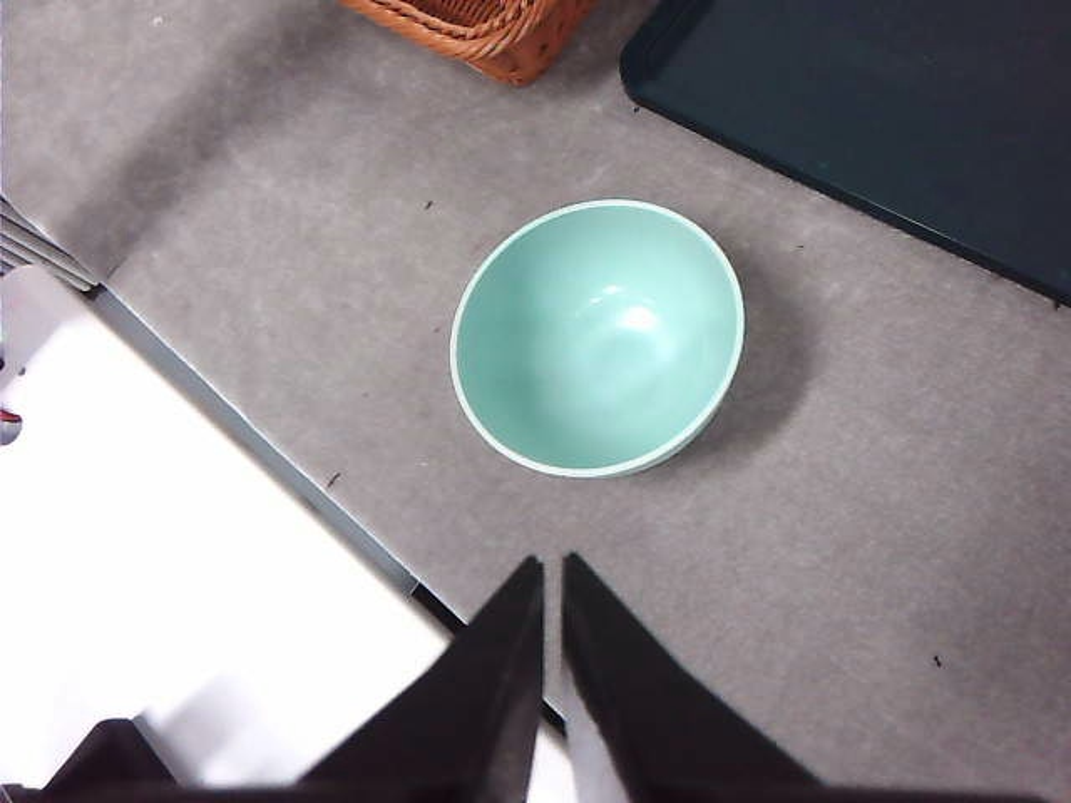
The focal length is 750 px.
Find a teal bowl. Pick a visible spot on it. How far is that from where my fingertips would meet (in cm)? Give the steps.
Where the fingertips would meet: at (554, 580), depth ≈ 12.3 cm
Teal bowl: at (598, 335), depth ≈ 35.9 cm
Forward = object depth - fingertip depth = 35.9 - 12.3 = 23.6 cm
Right of the fingertips ≈ 2.3 cm
Down from the fingertips ≈ -6.0 cm
Distance = √(forward² + right² + down²) = √(23.6² + 2.3² + (-6.0)²) = 24.5 cm
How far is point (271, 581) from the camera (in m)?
0.370
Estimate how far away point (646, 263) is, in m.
0.346
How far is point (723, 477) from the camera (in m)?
0.324
